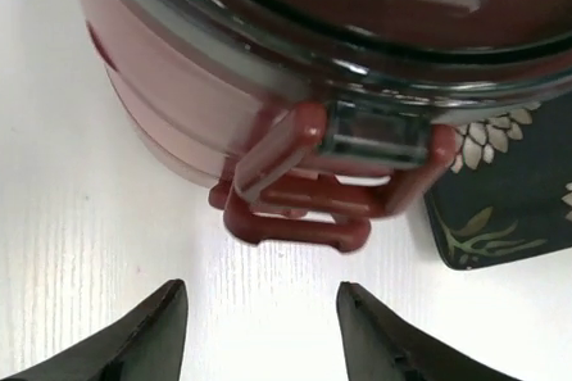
Operator: How far sideways must you move the gripper to be aligned with the black flower-patterned plate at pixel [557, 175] in mm? Roughly is fine.
Robot: right: 206 mm
Operator: How far ahead of the fingertips, along the gripper's axis, is the black flower-patterned plate in mm? Roughly is fine.
Robot: 183 mm
